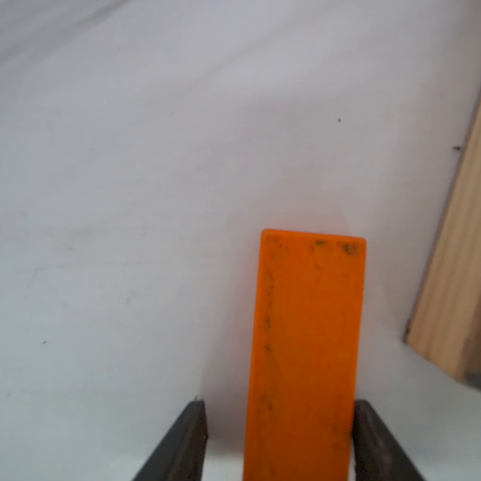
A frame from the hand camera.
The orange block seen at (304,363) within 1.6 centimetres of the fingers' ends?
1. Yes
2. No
2.

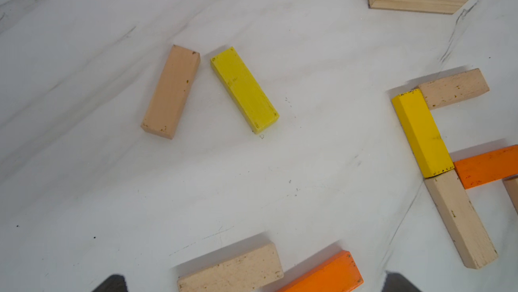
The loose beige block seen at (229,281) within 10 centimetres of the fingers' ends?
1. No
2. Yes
1.

